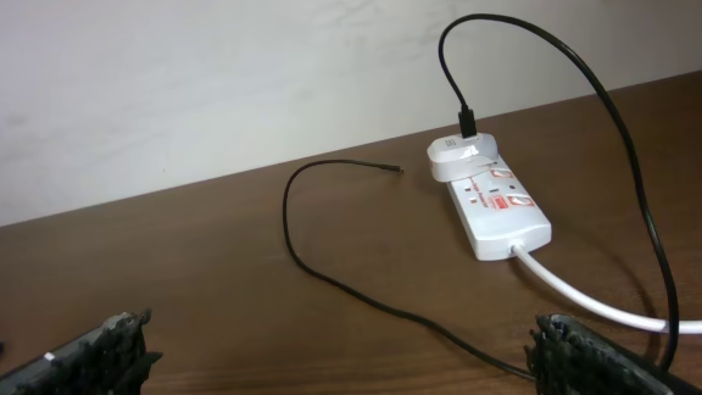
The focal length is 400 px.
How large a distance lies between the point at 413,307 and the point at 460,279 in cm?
4.8

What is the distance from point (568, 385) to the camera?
8.7cm

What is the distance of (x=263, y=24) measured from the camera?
53.7 centimetres

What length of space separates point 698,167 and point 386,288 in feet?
1.071

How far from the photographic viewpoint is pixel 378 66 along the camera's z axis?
1.848 feet

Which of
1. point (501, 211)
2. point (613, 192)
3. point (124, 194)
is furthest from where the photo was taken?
point (124, 194)

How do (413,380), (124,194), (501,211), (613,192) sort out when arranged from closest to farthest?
(413,380) → (501,211) → (613,192) → (124,194)

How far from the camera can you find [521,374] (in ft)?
0.832

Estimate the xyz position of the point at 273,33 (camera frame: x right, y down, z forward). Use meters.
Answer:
(-0.108, -0.228, 0.543)

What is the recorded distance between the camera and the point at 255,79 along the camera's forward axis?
57.5 centimetres

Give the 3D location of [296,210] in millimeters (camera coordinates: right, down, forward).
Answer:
(-69, 16, 502)

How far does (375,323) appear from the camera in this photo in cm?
31.8

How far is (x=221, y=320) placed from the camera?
36.1 cm

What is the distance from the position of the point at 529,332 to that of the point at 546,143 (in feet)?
0.980

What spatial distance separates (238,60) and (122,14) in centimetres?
16.9

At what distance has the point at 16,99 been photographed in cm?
59.2

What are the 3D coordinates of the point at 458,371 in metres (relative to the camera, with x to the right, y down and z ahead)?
(0.072, 0.116, 0.268)

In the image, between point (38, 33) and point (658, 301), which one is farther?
point (38, 33)

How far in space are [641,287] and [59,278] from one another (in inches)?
24.61

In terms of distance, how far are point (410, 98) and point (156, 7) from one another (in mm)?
377

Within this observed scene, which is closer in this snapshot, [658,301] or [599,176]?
[658,301]

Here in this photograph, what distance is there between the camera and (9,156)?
64.2 centimetres

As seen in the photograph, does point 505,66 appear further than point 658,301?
Yes
